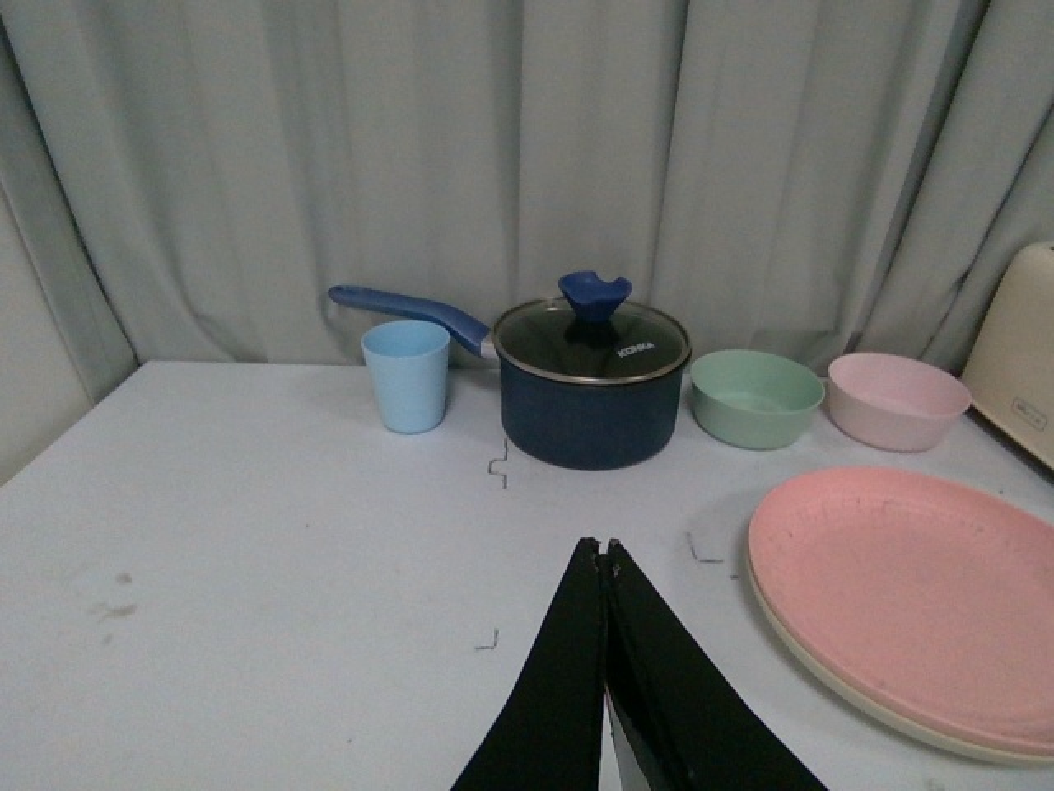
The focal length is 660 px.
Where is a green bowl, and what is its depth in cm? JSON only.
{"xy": [763, 383], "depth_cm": 64.3}
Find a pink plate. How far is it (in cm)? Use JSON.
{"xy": [906, 584], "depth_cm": 43.2}
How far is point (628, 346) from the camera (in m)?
0.533
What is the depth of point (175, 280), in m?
0.630
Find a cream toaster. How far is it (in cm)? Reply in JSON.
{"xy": [1008, 374], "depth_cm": 58.5}
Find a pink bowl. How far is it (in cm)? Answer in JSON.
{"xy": [916, 419], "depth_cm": 55.3}
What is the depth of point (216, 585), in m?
0.438
